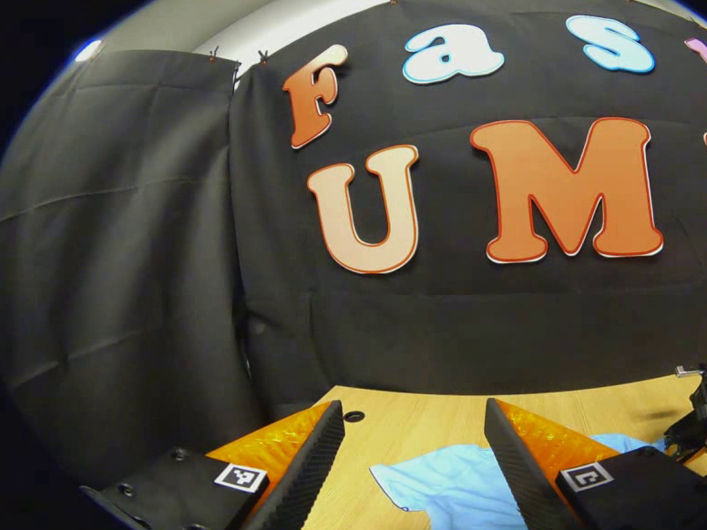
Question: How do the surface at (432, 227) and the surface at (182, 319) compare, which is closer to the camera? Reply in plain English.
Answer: For the surface at (432, 227) versus the surface at (182, 319), closer to the camera is the surface at (432, 227).

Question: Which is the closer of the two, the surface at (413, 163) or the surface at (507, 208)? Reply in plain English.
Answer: Checking the surface at (413, 163) against the surface at (507, 208), the one with less depth is the surface at (507, 208).

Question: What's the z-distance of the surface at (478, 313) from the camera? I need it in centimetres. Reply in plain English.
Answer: In camera coordinates, the surface at (478, 313) has a depth of 57.7 cm.

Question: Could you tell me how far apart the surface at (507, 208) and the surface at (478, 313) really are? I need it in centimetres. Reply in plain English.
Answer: The Euclidean distance from the surface at (507, 208) to the surface at (478, 313) measures 26.2 cm.

